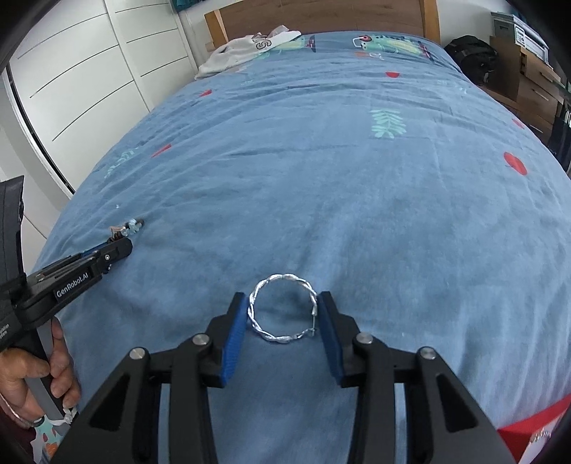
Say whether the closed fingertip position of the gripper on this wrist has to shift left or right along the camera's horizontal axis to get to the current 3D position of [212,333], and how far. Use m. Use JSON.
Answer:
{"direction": "left", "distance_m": 0.030}

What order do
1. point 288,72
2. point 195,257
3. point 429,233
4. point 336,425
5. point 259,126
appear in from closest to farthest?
point 336,425 < point 429,233 < point 195,257 < point 259,126 < point 288,72

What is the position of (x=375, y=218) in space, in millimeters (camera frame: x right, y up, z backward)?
(66, 16, -145)

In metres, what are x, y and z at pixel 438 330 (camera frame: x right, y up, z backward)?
(0.086, -0.050, -0.091)

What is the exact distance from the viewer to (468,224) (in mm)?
123

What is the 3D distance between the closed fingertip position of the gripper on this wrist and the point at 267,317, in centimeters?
1.5

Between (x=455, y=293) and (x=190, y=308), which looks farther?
(x=190, y=308)

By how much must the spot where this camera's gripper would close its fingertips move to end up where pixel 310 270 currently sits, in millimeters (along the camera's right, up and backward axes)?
(16, 18, -3)

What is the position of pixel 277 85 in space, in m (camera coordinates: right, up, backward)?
(-0.011, 0.347, -0.402)

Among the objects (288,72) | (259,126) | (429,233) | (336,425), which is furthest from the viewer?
(288,72)

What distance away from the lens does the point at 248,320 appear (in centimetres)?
12.2

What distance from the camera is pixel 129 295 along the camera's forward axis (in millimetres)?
151

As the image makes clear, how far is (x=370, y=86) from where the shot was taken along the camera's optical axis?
1.050 ft

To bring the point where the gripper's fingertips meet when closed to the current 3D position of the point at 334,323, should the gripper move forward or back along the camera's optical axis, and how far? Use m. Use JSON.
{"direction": "back", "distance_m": 0.042}

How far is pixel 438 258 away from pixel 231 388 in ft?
0.485

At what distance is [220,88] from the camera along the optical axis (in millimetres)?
519

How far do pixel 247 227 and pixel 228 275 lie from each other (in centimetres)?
3.9

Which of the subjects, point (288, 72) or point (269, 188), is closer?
point (269, 188)

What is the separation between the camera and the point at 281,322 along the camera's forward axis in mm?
117

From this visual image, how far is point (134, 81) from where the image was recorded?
2.668 feet

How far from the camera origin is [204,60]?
4.086ft

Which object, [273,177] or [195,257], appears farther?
[273,177]

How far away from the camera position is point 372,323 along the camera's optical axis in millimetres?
105

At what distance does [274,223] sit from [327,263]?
0.051 m

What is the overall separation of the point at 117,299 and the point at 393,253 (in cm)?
22.5

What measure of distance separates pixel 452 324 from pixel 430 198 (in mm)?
101

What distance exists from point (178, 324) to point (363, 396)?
12.5cm
